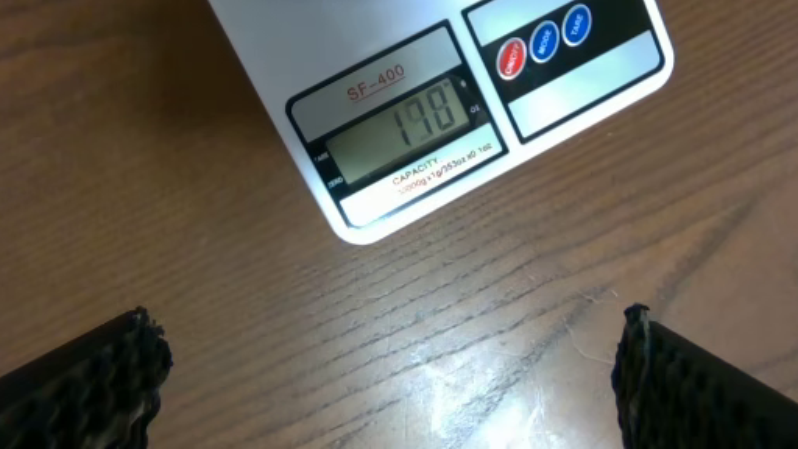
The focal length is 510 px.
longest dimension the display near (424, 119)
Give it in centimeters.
5.2
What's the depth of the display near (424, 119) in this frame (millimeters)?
189
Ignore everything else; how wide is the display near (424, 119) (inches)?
0.7
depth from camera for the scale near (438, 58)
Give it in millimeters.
186
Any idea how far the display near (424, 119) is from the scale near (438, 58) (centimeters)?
2.3
